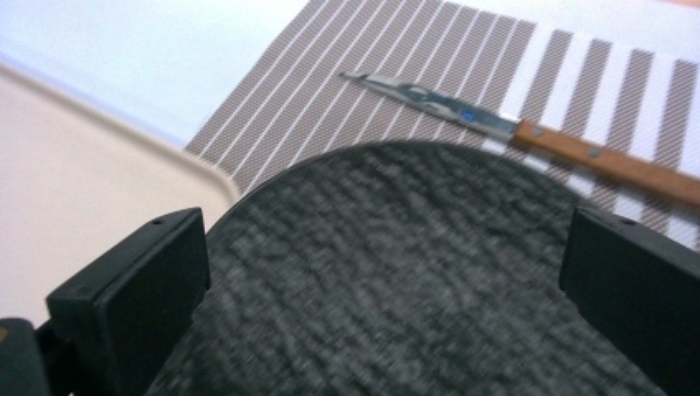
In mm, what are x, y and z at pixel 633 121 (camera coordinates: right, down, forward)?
(153, -42, 191)

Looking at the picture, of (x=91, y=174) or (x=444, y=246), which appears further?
(x=91, y=174)

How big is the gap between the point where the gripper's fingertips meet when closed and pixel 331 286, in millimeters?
50

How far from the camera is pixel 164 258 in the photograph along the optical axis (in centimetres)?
7.2

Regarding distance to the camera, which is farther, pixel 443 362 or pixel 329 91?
pixel 329 91

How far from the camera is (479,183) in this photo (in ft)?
0.526

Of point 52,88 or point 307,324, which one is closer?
point 307,324

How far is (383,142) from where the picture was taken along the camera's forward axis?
0.169 meters

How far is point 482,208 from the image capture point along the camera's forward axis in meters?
0.157

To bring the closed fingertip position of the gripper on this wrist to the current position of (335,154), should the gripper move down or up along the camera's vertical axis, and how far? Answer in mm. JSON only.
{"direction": "up", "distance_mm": 29}

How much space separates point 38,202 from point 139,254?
0.187m

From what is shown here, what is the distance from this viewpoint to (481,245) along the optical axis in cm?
15.2

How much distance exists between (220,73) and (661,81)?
26.3 centimetres

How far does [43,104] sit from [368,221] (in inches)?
9.03

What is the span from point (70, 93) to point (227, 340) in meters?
0.210

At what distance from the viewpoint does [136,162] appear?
20.4cm

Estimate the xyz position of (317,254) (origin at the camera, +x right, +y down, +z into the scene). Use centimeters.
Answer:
(-1.3, 2.4, 15.5)

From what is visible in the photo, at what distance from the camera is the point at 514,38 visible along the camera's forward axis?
22.6cm

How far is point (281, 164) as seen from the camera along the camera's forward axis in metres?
0.197

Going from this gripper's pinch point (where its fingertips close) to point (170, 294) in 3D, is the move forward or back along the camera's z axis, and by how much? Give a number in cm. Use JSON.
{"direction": "back", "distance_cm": 3.8}

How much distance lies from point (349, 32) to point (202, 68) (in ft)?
0.331

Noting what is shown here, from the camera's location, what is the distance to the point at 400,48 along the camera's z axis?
0.229 metres

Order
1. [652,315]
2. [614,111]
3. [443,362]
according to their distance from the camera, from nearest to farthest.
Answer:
[652,315] < [443,362] < [614,111]

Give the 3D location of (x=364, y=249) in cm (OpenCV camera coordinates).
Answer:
(0.7, 2.2, 15.5)

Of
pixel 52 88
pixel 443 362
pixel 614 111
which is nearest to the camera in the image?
pixel 443 362

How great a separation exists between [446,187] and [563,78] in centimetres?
11.4

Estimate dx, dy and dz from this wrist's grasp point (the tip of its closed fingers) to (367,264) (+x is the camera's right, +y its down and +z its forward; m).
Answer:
(-0.001, 0.020, 0.041)
